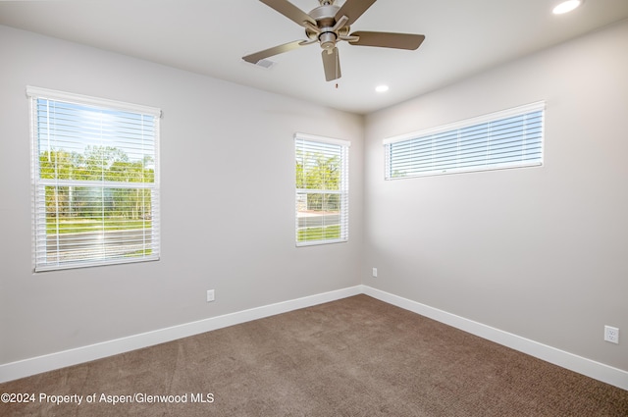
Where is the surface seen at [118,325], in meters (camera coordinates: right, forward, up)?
(-1.79, 2.69, -1.07)

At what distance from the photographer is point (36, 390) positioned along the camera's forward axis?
2143mm

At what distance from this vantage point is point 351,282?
14.4 ft

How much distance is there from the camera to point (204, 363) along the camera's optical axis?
252 cm

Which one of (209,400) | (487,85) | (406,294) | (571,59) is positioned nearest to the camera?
(209,400)

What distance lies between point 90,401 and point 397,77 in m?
3.81

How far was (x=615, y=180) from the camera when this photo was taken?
2229mm

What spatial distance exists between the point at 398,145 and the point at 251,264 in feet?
8.12

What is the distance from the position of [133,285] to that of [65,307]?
51 cm

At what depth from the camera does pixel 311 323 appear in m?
3.35

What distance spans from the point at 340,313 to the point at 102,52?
363cm

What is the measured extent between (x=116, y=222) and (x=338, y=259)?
2.72 metres

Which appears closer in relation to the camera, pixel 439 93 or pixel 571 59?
pixel 571 59

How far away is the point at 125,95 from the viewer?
272 cm

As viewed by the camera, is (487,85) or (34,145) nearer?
(34,145)

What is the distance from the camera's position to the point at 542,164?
103 inches

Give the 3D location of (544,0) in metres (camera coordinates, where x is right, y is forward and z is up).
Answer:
(1.51, 1.93, 1.37)

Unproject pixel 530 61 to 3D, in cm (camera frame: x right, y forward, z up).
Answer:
(196, 266, 133)

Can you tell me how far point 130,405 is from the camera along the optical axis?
79.1 inches

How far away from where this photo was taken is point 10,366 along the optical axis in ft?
7.45

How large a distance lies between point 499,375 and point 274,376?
1803mm

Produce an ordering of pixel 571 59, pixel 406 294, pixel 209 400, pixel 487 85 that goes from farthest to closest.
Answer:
pixel 406 294, pixel 487 85, pixel 571 59, pixel 209 400
